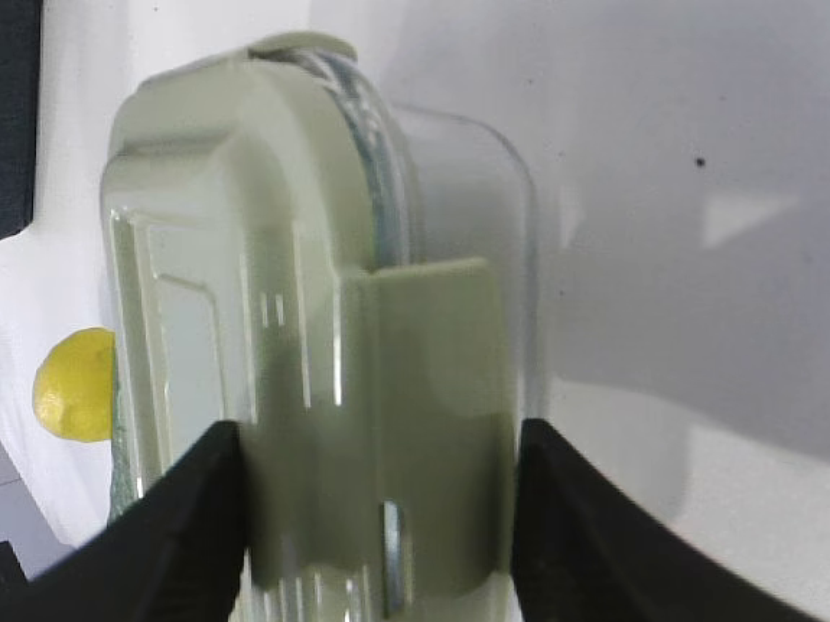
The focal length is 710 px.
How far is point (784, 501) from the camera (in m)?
0.115
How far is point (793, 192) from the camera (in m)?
0.107
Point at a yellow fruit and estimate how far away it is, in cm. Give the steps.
Position in the image: (71, 393)
Edges: (71, 439), (74, 333)
Size in pixels = sqrt((74 - 71)^2 + (439 - 333)^2) = 106 px
Physical size ≈ 5.0 cm
Depth = focal length * physical size / size in pixels = 710 * 5.0 / 106 = 33.5 cm
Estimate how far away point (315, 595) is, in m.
0.110
